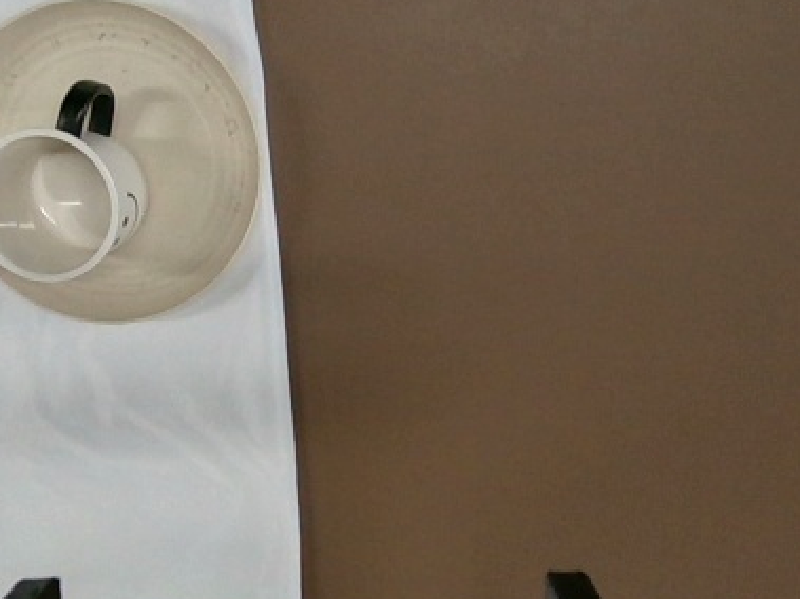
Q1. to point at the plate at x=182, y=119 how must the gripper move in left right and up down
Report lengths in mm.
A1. 106 mm to the left / 131 mm up

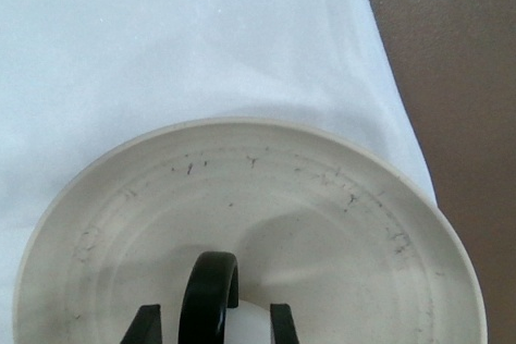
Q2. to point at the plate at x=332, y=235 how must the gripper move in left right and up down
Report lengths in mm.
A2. 53 mm to the right / 27 mm up

